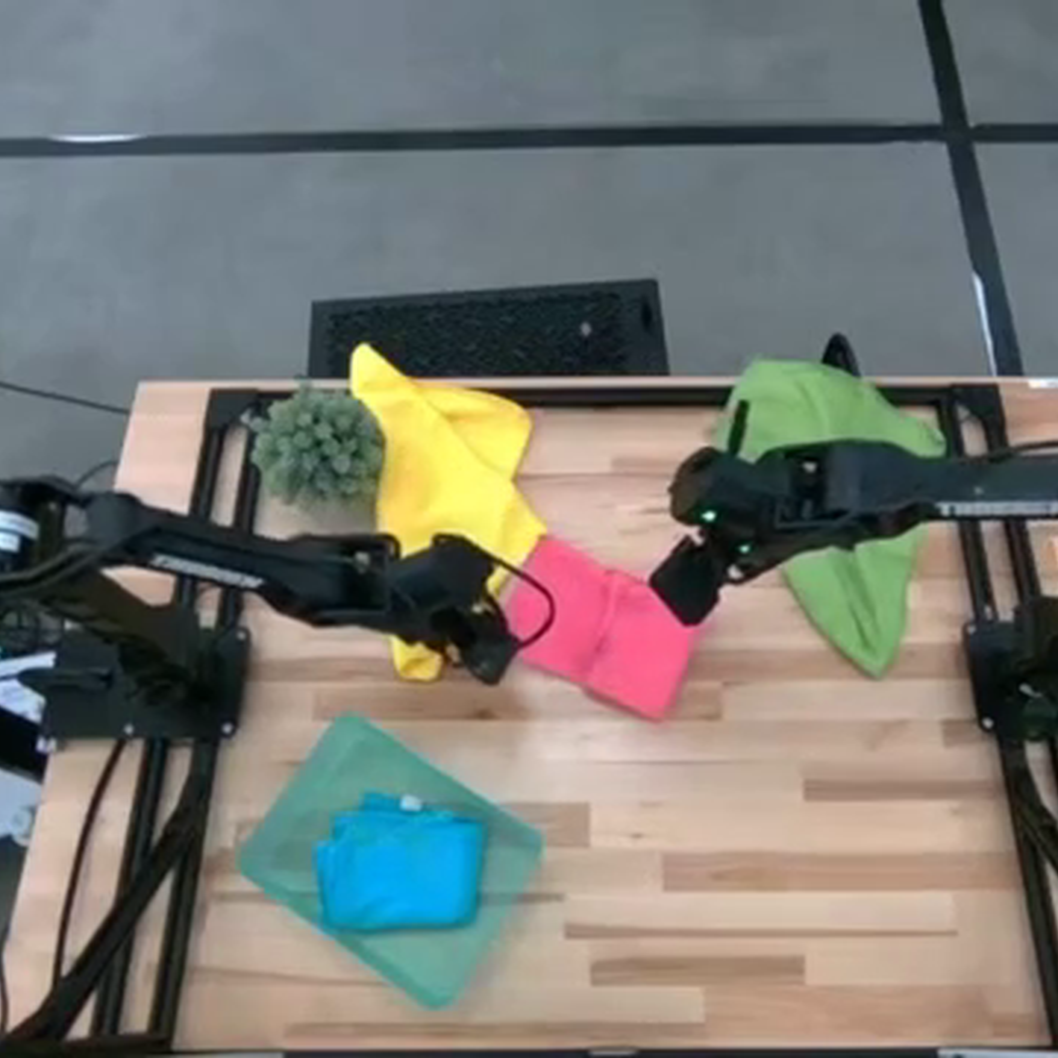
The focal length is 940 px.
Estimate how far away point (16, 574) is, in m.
0.667
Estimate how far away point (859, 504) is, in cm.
69.7
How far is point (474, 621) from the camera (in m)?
0.946
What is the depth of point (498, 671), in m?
0.909
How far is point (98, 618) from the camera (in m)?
0.802
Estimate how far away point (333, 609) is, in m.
0.808
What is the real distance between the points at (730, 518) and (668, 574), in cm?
10.5
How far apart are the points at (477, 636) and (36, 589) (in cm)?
38.3
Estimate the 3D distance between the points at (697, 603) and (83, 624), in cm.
53.6
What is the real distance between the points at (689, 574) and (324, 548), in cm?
32.1
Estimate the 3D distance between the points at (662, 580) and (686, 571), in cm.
2.3
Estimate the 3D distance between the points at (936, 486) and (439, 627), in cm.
48.3
